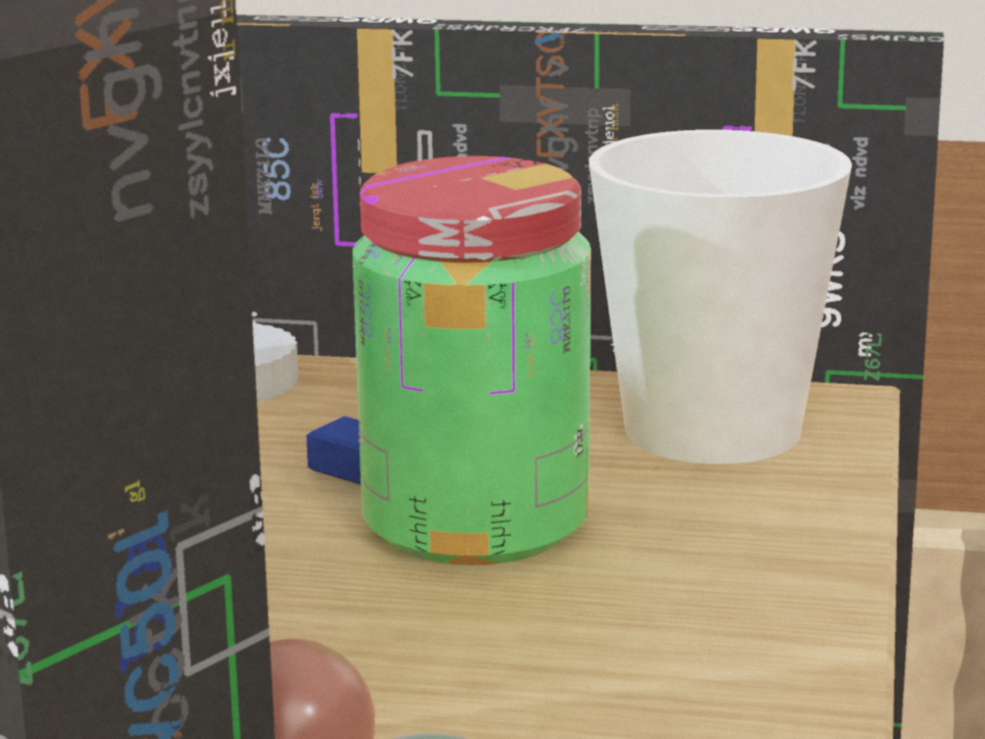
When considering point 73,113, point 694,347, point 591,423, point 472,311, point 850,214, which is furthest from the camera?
point 850,214

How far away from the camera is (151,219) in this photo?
1.371ft

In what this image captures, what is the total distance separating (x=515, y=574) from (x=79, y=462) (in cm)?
23.2

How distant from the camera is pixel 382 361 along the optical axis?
61.8 cm

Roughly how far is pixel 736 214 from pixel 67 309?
302mm

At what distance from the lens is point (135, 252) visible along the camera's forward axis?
41.6 cm

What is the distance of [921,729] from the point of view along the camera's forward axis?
1.871m

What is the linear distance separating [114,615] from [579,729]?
0.153 meters

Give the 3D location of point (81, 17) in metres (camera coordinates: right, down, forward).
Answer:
(-0.076, -0.065, 0.394)

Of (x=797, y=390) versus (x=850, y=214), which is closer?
(x=797, y=390)

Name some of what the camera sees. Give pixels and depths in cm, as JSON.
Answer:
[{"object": "jar", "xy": [472, 358], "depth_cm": 60.6}]

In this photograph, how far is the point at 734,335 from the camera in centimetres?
68.2

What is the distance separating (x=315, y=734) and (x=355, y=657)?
92 millimetres

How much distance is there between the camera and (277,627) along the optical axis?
0.598m

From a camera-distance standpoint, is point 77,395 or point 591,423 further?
point 591,423

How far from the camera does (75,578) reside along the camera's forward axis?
0.423m

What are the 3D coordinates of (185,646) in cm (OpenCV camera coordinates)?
(-6.5, 5.8, 45.1)

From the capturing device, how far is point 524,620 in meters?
0.601
